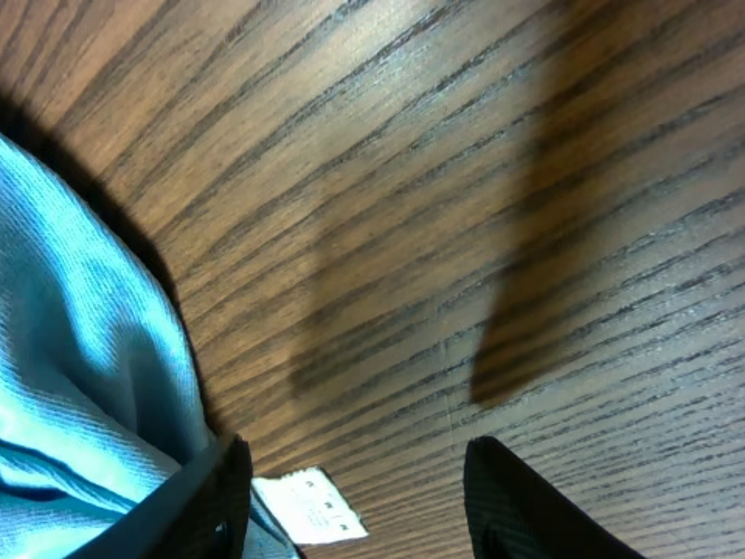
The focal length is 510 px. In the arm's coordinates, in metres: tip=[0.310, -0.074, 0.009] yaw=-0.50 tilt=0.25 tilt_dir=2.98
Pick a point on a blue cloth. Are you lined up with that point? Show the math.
Blue cloth: at (30, 385)
Spot straight below the gripper: (374, 397)
Error right in the image ≈ -0.063 m
Error up in the image ≈ 0.011 m
Image right, in the arm's axes = (cos(yaw), sin(yaw)) = (cos(-0.50), sin(-0.50)) = (0.878, -0.479)
Image up, in the arm's axes = (-sin(yaw), cos(yaw)) = (0.479, 0.878)
Move = error right * image right + error up * image up = -0.063 * (0.878, -0.479) + 0.011 * (0.479, 0.878) = (-0.050, 0.040) m
Goal = tip + move = (0.310, -0.074) + (-0.050, 0.040) = (0.260, -0.034) m
Length of the move = sqrt((-0.050)^2 + 0.040^2) = 0.064 m
Lined up (within 0.02 m)? 0.064 >= 0.02, so no
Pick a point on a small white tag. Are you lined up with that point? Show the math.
Small white tag: at (303, 499)
Spot straight below the gripper: (374, 397)
Error right in the image ≈ -0.018 m
Error up in the image ≈ -0.040 m
Image right, in the arm's axes = (cos(yaw), sin(yaw)) = (cos(-0.50), sin(-0.50)) = (0.878, -0.479)
Image up, in the arm's axes = (-sin(yaw), cos(yaw)) = (0.479, 0.878)
Move = error right * image right + error up * image up = -0.018 * (0.878, -0.479) + (-0.040) * (0.479, 0.878) = (-0.035, -0.026) m
Goal = tip + move = (0.310, -0.074) + (-0.035, -0.026) = (0.275, -0.100) m
Length of the move = sqrt((-0.035)^2 + (-0.026)^2) = 0.044 m
Lined up (within 0.02 m)? 0.044 >= 0.02, so no
